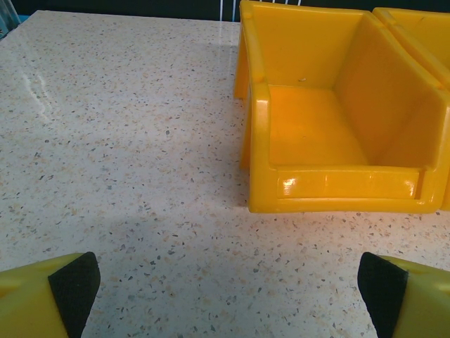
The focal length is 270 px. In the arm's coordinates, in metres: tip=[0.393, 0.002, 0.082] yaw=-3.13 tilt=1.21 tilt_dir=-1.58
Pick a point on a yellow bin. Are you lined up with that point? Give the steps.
Yellow bin: at (347, 128)
Where the gripper would land, going straight down: (218, 322)
Error right in the picture ≈ 0.114 m
Error up in the picture ≈ 0.164 m
Picture right, in the arm's axes = (cos(yaw), sin(yaw)) = (cos(-3.13), sin(-3.13)) = (-1.000, -0.012)
Picture up, in the arm's axes = (-sin(yaw), cos(yaw)) = (0.012, -1.000)
Move = error right * picture right + error up * picture up = 0.114 * (-1.000, -0.012) + 0.164 * (0.012, -1.000) = (-0.112, -0.165) m
New position = tip + move = (0.393, 0.002) + (-0.112, -0.165) = (0.281, -0.163) m
Length of the move = sqrt((-0.112)^2 + (-0.165)^2) = 0.199 m
Lined up (within 0.02 m)? 0.199 >= 0.02, so no
